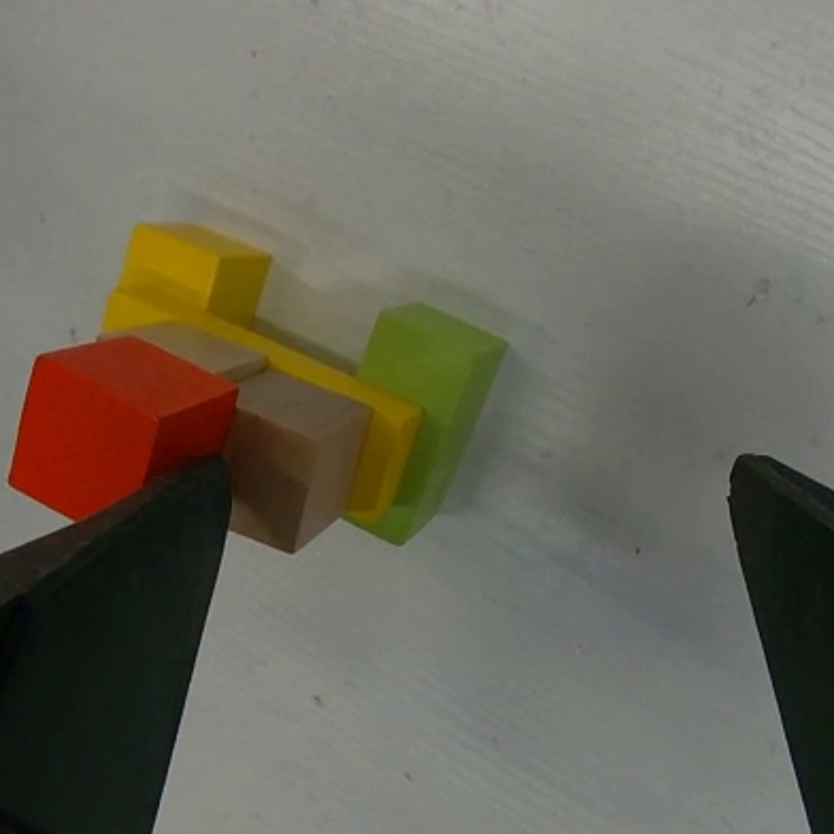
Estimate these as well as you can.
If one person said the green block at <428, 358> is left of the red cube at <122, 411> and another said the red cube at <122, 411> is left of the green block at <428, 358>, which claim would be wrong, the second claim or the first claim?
The first claim.
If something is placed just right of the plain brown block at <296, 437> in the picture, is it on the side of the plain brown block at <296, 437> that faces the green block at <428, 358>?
Yes.
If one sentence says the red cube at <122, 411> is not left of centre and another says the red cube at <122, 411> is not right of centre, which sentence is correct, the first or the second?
The second.
